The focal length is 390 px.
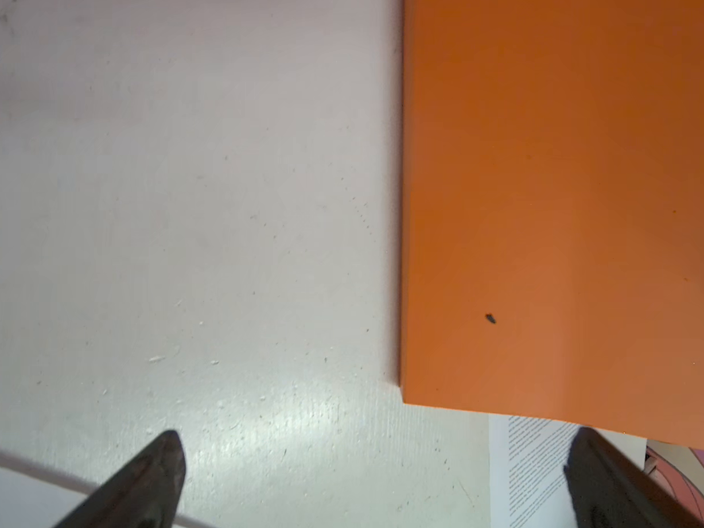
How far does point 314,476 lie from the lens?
272 mm

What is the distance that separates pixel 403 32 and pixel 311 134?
9.8 cm

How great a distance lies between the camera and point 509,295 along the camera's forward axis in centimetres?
25.8

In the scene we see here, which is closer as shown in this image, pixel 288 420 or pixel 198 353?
pixel 198 353

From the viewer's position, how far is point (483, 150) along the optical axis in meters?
0.24

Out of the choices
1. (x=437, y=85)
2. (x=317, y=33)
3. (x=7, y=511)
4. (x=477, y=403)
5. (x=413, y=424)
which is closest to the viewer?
(x=7, y=511)

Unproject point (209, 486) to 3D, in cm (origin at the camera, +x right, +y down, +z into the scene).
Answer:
(-8.0, 11.7, 23.2)

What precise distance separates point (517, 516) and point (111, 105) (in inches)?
20.08

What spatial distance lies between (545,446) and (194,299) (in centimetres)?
43.0

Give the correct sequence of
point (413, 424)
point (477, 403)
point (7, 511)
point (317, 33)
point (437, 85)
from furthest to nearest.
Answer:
point (413, 424)
point (477, 403)
point (437, 85)
point (317, 33)
point (7, 511)

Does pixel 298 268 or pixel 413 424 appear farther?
pixel 413 424

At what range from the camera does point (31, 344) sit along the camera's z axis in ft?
0.58

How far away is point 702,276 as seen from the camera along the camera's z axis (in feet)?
0.71

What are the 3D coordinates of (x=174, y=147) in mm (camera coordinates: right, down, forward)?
(-87, -55, 192)

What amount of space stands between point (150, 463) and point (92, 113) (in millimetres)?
152

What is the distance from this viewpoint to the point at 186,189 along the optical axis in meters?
0.20

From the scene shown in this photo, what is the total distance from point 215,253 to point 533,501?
45.4 centimetres

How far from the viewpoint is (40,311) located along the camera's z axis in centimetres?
17.6

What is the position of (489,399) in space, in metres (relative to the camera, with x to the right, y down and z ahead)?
(0.100, 0.090, 0.279)

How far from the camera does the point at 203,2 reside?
18.8 centimetres

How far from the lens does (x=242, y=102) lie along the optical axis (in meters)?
0.21

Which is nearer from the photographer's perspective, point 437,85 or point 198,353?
point 198,353

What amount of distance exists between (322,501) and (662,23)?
0.35 m
